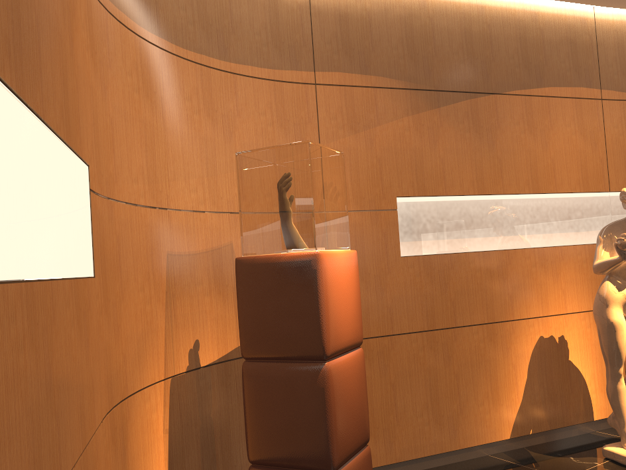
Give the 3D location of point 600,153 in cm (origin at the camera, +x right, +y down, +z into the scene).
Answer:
(228, -65, 471)

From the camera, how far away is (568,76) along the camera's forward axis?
4639 mm

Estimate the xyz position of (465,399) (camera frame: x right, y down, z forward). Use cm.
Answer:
(106, 114, 408)

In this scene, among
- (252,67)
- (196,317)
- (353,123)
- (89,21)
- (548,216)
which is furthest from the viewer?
(548,216)

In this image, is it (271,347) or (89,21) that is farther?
(271,347)

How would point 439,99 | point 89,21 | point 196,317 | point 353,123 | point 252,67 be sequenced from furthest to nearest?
point 439,99 → point 353,123 → point 252,67 → point 196,317 → point 89,21

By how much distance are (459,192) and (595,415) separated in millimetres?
2046

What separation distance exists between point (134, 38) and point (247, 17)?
99 centimetres

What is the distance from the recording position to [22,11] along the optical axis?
4.44 feet

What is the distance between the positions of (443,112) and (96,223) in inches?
108

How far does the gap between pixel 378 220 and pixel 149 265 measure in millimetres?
1688

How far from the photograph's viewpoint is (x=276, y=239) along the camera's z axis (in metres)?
2.72

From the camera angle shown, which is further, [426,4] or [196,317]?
[426,4]

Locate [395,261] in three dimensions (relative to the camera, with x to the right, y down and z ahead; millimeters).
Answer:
(553, 176, 3946)

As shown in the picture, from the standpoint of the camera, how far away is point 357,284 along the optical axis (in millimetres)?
2942

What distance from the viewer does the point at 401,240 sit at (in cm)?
398

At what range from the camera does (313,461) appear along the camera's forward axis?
2581 millimetres

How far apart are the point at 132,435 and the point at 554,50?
4078 mm

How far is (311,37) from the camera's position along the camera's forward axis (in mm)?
3831

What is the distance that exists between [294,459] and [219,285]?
107 cm

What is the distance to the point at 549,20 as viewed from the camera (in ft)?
15.1

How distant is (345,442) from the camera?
2.66 metres

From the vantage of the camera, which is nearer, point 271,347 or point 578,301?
point 271,347
